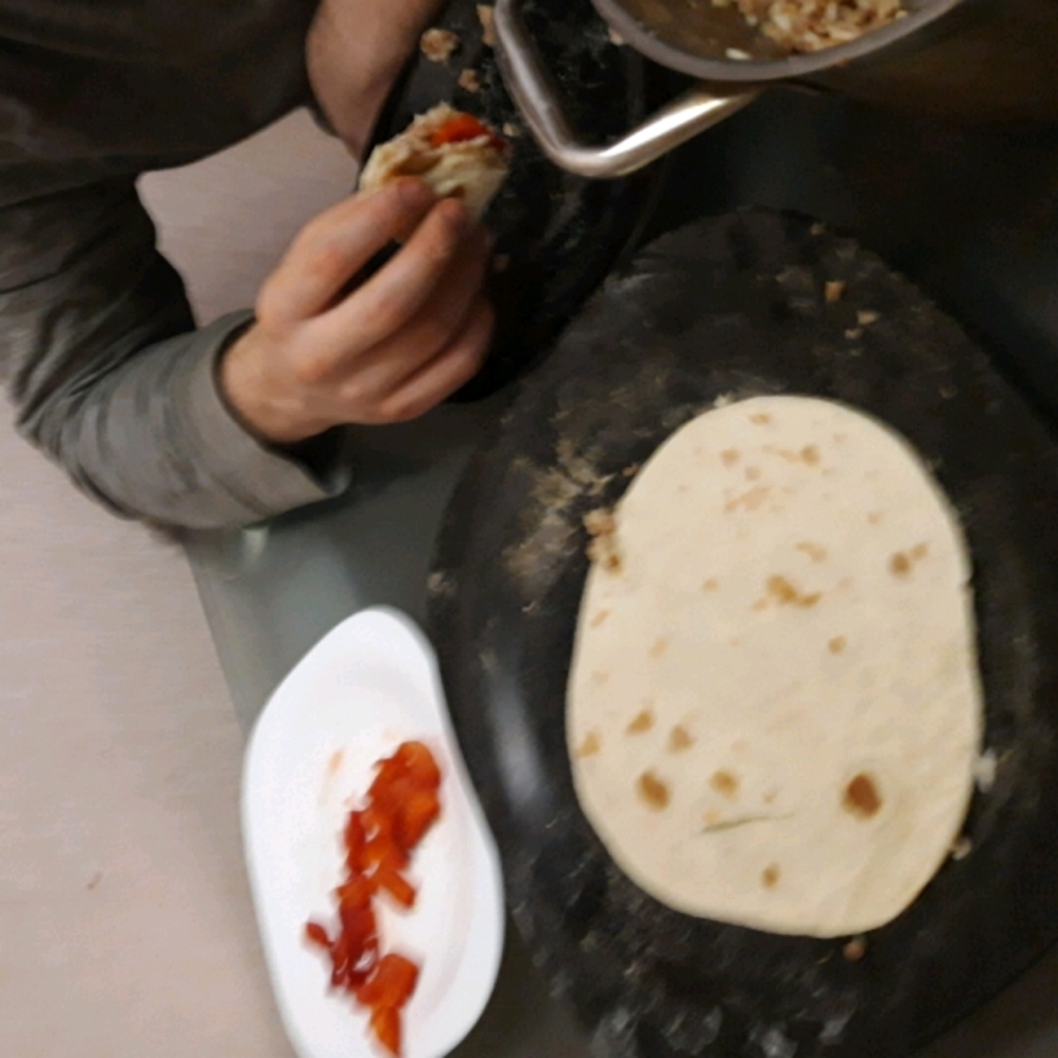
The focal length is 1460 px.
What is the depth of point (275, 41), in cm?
78.9
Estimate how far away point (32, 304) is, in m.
0.739
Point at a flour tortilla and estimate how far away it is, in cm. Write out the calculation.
Pixel: (780, 672)
Edges: (774, 931), (780, 397)
Apparent size = √((780 - 774)² + (931 - 397)²) = 534 px
Physical size ≈ 24.5 cm
Depth = focal length × physical size / apparent size = 1460 × 24.5 / 534 = 67.0 cm
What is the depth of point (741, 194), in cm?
72.5
